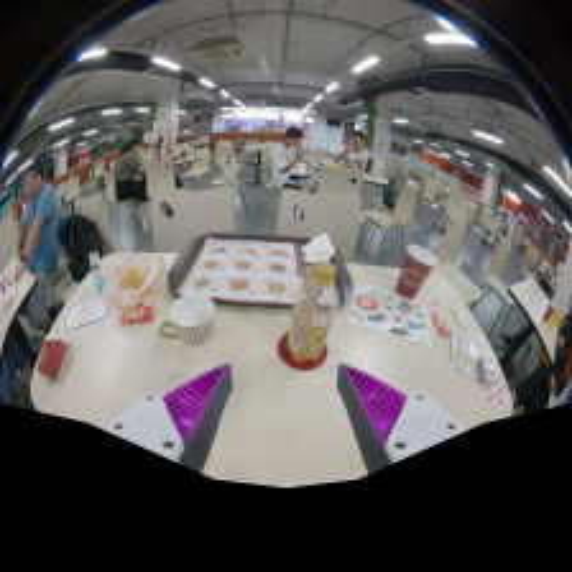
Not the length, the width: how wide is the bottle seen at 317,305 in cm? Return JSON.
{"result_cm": 4.9}
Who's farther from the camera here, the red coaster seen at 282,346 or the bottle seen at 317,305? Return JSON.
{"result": "red coaster"}
